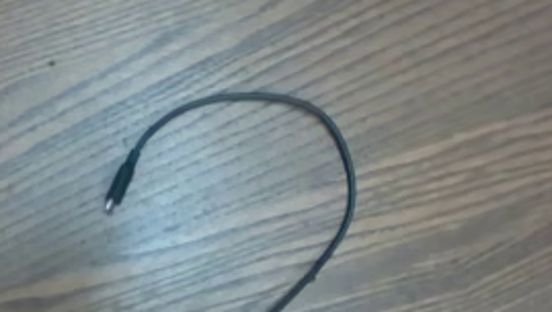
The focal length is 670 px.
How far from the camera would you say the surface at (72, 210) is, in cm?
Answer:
38.7
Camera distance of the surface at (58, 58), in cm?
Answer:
39.8
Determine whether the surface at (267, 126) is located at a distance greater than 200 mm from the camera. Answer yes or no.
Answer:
yes
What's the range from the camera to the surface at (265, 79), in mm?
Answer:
429
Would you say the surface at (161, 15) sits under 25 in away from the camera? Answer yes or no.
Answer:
yes
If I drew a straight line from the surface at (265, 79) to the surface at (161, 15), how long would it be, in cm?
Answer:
7.6
